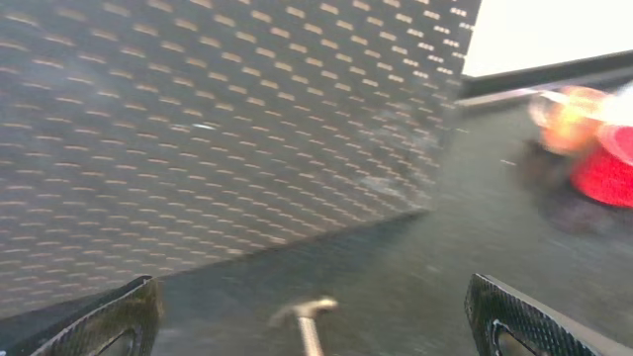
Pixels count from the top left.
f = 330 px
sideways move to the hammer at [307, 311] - Left 11 mm
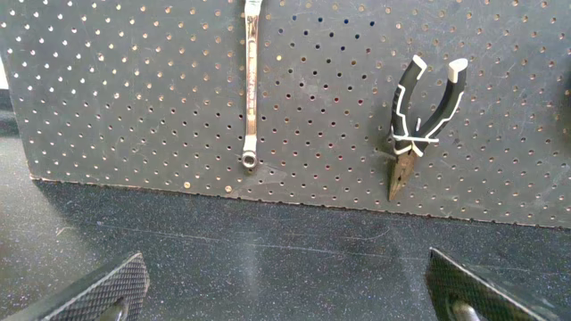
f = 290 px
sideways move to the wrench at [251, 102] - Left 46 mm
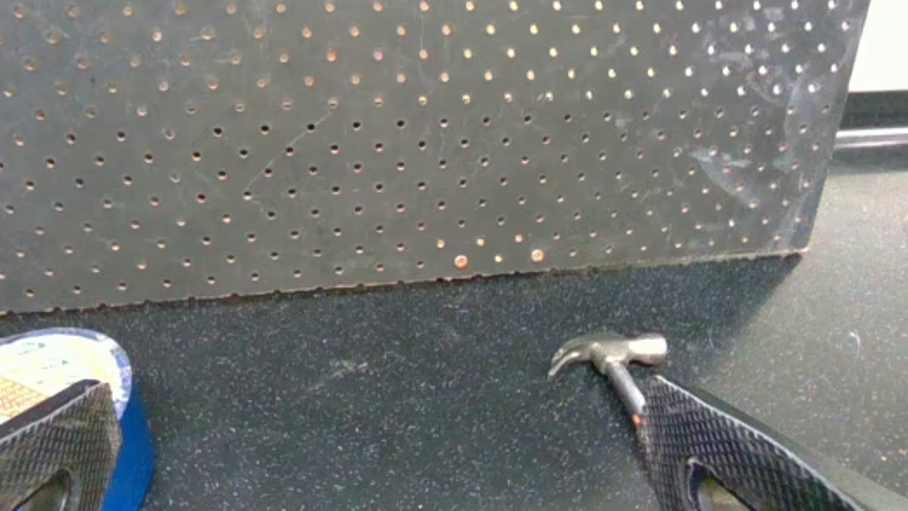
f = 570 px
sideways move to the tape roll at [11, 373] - Left 160 mm
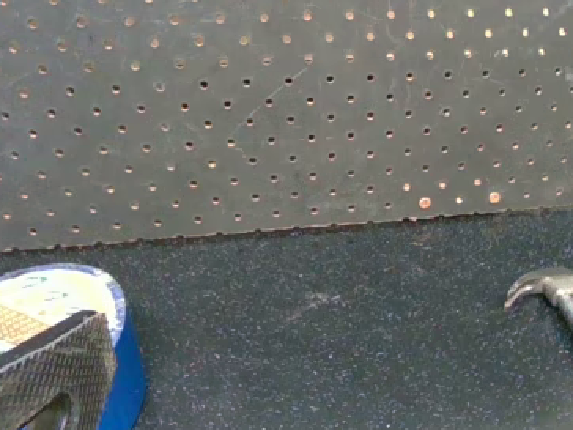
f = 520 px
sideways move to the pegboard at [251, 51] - Left 64 mm
